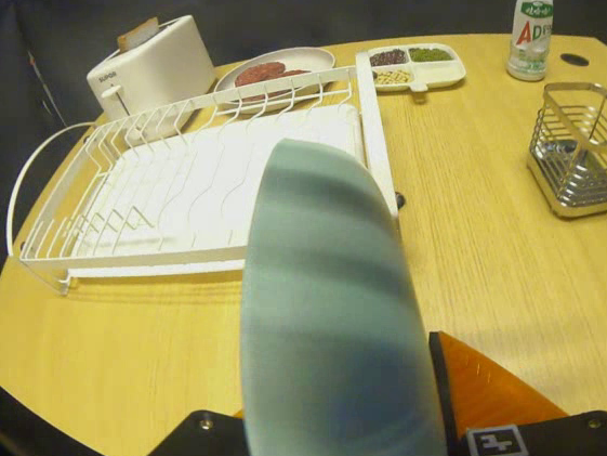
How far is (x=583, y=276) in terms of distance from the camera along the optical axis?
19.7 cm

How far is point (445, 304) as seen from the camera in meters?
0.223

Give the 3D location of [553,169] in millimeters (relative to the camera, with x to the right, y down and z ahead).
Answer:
(209, -56, 243)

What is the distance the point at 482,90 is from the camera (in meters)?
0.401

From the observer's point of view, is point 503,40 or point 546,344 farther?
point 503,40

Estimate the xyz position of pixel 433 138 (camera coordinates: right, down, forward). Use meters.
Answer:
(0.139, -0.114, 0.358)

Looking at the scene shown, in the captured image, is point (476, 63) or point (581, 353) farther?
point (476, 63)

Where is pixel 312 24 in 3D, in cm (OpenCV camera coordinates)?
(-1.4, -50.4, 66.2)

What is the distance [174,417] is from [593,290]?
1.086ft

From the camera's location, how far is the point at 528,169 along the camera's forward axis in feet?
0.940

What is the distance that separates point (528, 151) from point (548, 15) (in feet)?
0.773

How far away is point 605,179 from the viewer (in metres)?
0.207

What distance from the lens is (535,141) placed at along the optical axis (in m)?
0.265

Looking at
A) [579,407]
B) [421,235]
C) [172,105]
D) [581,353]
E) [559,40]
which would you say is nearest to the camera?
[579,407]

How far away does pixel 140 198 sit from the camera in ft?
1.364

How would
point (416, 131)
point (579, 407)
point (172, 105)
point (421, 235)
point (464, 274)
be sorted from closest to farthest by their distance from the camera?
point (579, 407)
point (464, 274)
point (421, 235)
point (416, 131)
point (172, 105)

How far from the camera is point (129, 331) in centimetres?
28.6

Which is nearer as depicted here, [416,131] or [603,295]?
[603,295]

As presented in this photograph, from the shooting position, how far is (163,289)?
0.310 metres

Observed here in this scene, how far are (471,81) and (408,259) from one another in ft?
1.134

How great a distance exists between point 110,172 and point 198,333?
342mm

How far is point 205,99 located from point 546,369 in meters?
0.448

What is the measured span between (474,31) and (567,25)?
0.265m
